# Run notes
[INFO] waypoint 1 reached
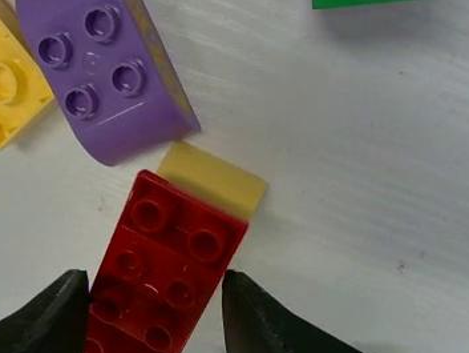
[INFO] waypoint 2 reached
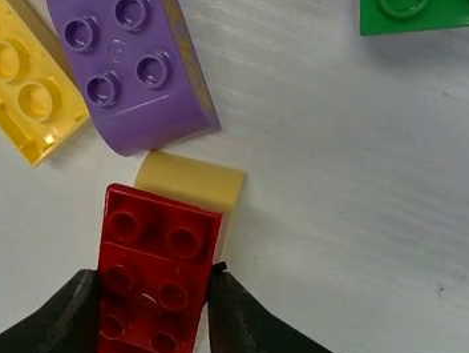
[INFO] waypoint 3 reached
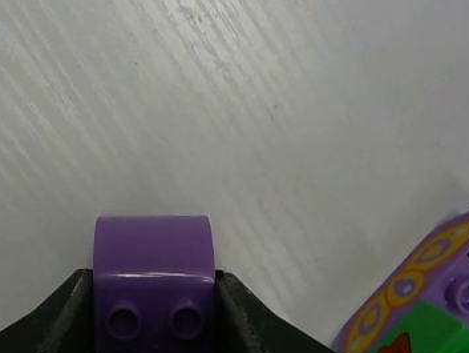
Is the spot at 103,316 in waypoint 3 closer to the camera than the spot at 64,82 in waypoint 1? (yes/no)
yes
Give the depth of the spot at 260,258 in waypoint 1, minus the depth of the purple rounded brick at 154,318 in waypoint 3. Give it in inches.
2.0 inches
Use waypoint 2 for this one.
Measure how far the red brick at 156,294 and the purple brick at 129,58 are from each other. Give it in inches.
2.5 inches
